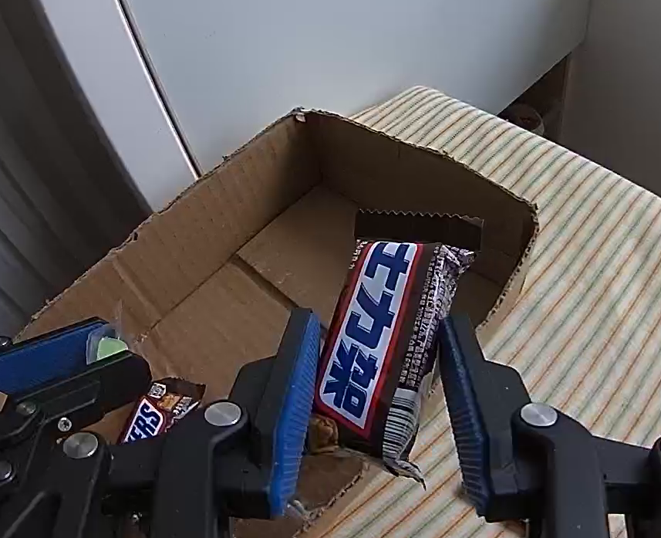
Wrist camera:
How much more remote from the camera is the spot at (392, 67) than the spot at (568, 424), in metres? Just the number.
0.294
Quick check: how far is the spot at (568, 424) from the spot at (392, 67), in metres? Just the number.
0.354
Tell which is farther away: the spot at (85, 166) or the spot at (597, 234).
spot at (85, 166)
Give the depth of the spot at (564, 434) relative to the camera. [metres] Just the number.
0.072
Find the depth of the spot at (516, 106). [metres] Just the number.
0.688
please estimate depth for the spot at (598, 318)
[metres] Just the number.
0.226
